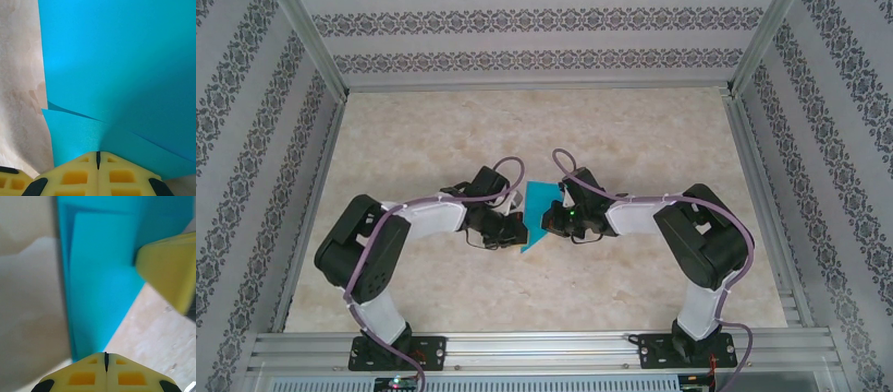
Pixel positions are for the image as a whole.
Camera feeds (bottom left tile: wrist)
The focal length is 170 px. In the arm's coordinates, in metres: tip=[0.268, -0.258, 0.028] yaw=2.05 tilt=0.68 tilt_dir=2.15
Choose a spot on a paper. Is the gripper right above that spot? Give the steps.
Paper: at (99, 282)
Going straight down, the gripper lands at: (91, 348)
Gap right in the picture ≈ 0.007 m
Gap up in the picture ≈ 0.041 m
Picture right, in the arm's axes = (cos(yaw), sin(yaw)) = (cos(2.05), sin(2.05)) = (-0.461, 0.887)
Picture up, in the arm's axes = (-sin(yaw), cos(yaw)) = (-0.887, -0.461)
Move = gap right × picture right + gap up × picture up = 0.007 × (-0.461, 0.887) + 0.041 × (-0.887, -0.461) = (-0.040, -0.013) m
New position = tip + move = (0.268, -0.258) + (-0.040, -0.013) = (0.228, -0.271) m
Length of the move = √((-0.040)² + (-0.013)²) = 0.042 m
Lined up (within 0.02 m)? 0.042 ≥ 0.02, so no
